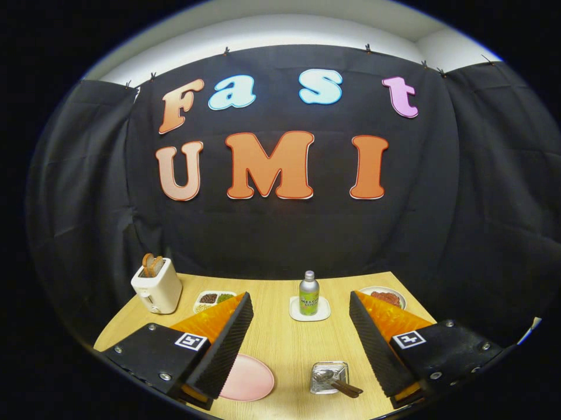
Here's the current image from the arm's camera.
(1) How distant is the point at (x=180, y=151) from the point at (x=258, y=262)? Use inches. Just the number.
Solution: 27.1
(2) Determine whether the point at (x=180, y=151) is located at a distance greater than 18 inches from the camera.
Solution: Yes
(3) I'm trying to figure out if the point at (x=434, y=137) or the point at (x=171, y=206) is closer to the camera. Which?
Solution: point at (x=434, y=137)
